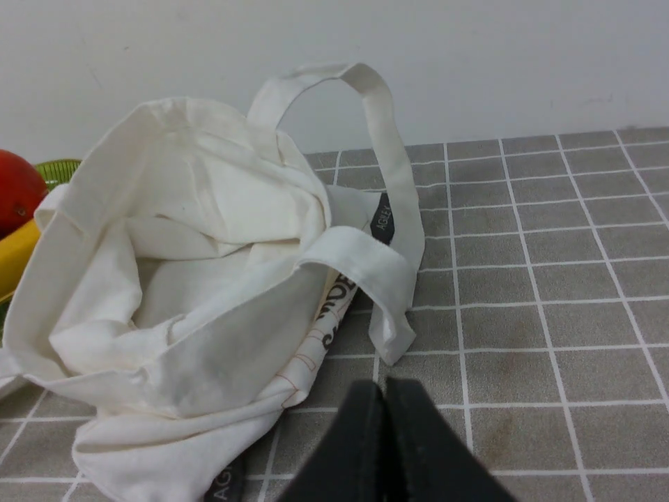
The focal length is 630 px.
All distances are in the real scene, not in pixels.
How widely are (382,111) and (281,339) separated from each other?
0.658 ft

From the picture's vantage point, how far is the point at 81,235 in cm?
39.1

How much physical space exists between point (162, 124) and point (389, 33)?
208 millimetres

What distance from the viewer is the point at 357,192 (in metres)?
0.50

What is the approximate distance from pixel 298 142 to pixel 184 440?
0.38m

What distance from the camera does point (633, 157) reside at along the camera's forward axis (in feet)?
1.69

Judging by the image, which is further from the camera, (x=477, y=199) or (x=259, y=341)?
(x=477, y=199)

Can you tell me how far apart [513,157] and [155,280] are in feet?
1.02

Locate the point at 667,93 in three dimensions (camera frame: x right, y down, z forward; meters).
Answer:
(0.282, -0.133, 0.533)

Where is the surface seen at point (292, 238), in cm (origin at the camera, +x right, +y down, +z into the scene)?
(-3.0, -0.9, 45.5)

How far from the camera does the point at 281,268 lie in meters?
0.32

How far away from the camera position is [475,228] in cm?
45.9

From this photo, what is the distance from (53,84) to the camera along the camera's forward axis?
582mm

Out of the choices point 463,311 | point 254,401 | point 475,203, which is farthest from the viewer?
point 475,203

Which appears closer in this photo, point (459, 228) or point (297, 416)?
point (297, 416)

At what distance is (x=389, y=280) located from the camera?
31.4 cm

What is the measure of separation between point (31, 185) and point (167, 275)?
0.15 m

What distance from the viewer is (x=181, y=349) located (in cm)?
28.1

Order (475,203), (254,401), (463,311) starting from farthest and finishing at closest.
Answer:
(475,203)
(463,311)
(254,401)

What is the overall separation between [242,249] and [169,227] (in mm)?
54

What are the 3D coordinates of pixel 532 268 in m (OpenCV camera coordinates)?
(0.131, 0.011, 0.414)

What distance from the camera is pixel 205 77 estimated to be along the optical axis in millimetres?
563

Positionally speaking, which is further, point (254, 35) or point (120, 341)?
point (254, 35)
